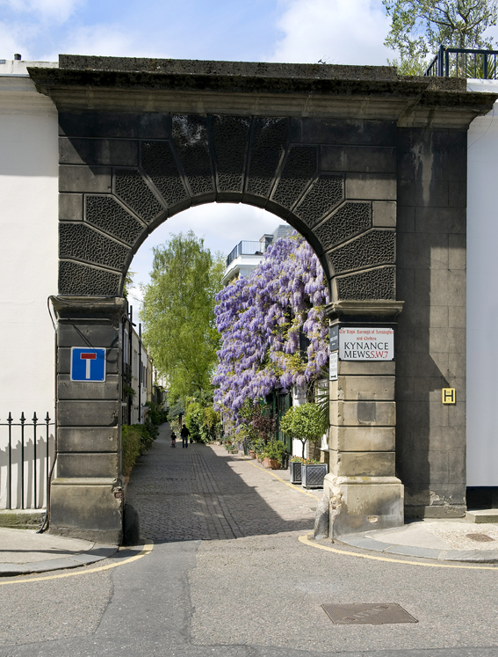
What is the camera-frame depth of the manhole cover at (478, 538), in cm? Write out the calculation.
Edges: (467, 537), (493, 538)
Actual size across the view ≈ 36.1 cm
Size in the image = √((493 - 467)² + (538 - 537)²) = 26 px
Focal length ≈ 680 px
Distance = focal length · actual size / size in the image = 680 · 36.1 / 26 = 944.2 cm
